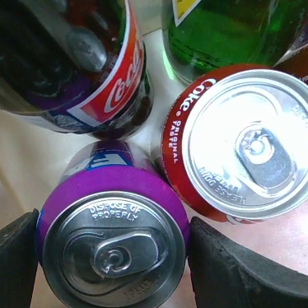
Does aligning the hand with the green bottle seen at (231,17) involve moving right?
yes

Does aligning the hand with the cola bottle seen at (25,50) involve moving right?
no

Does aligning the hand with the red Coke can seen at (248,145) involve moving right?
yes

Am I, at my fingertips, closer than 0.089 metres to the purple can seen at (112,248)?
yes

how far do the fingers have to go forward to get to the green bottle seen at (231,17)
43 millimetres

